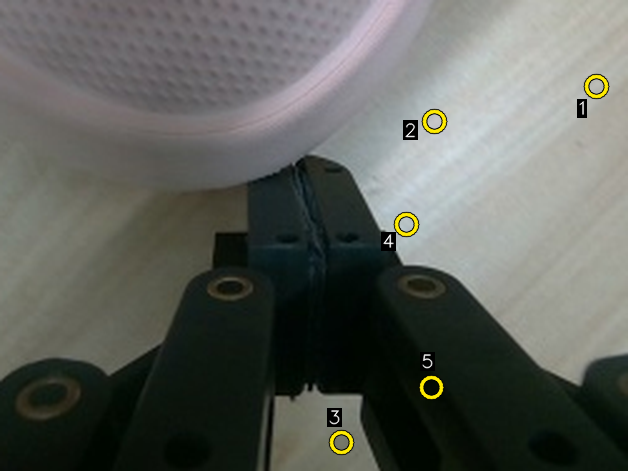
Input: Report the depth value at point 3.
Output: roughly 12.4 cm
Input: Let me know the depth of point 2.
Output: roughly 12.2 cm
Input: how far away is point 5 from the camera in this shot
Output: roughly 6.3 cm
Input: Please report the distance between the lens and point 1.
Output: roughly 12.9 cm
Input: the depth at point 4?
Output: roughly 12.3 cm
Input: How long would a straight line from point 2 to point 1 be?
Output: roughly 4.0 cm
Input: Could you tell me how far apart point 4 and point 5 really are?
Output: roughly 6.3 cm
